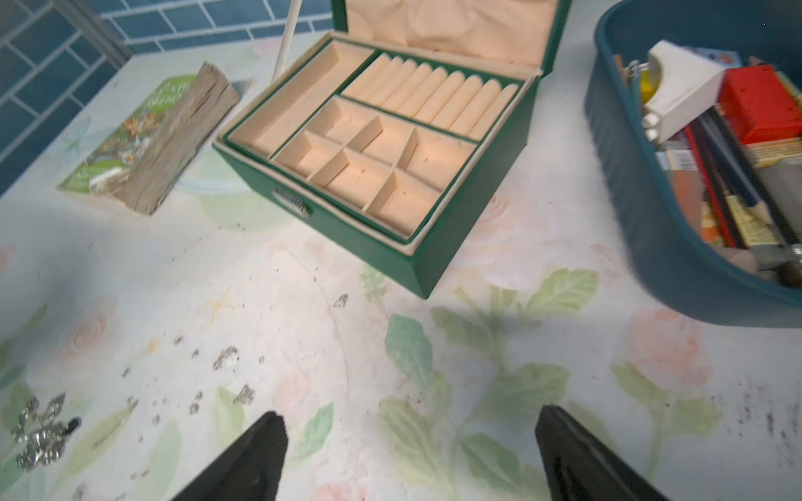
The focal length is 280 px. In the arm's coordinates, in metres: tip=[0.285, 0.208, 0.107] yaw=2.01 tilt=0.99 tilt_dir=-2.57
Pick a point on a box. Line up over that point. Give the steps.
Box: at (380, 141)
Where the gripper would land: (438, 425)
Error right in the image ~ -0.034 m
Error up in the image ~ 0.198 m
Image right, in the arm's axes = (cos(yaw), sin(yaw)) = (cos(2.01), sin(2.01)) = (-0.425, 0.905)
Image up, in the arm's axes = (-sin(yaw), cos(yaw)) = (-0.905, -0.425)
Move = error right * image right + error up * image up = -0.034 * (-0.425, 0.905) + 0.198 * (-0.905, -0.425) = (-0.165, -0.115) m
Goal = tip + move = (0.285, 0.208) + (-0.165, -0.115) = (0.120, 0.093) m
Distance to move = sqrt((-0.165)**2 + (-0.115)**2) = 0.201 m
Lined up before the move (within 0.02 m)? 0.201 >= 0.02, so no
